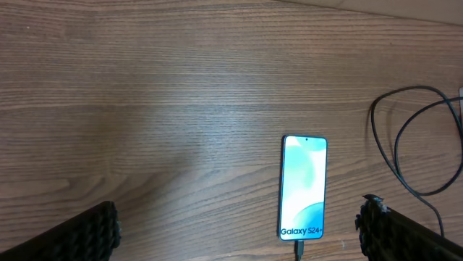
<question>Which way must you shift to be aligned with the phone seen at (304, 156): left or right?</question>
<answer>The phone seen at (304, 156)? right.</answer>
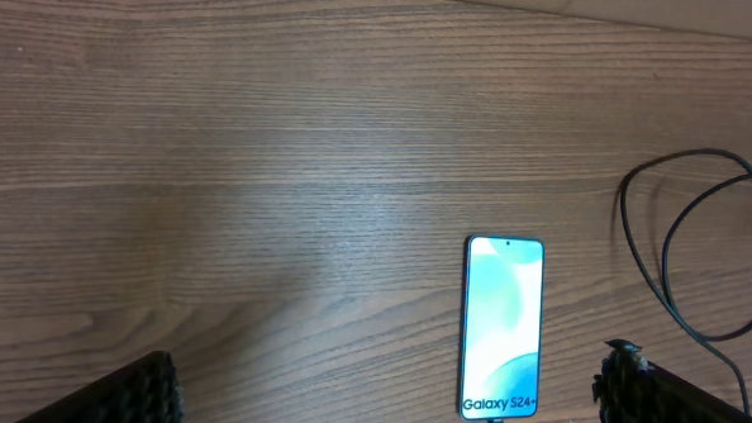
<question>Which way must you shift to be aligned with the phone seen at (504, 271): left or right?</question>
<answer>The phone seen at (504, 271)? right.</answer>
